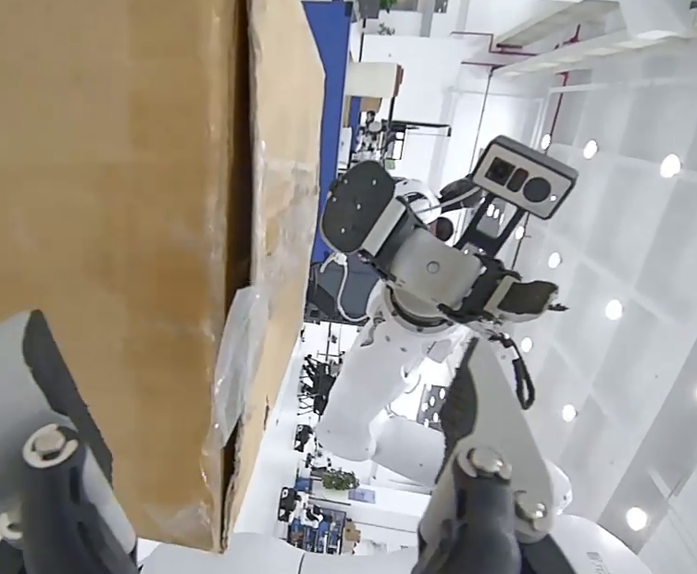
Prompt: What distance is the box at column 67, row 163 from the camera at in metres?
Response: 0.130

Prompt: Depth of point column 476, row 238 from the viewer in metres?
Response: 0.400

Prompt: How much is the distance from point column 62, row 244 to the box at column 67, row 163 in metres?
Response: 0.027

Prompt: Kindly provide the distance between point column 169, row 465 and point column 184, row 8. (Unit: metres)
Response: 0.153

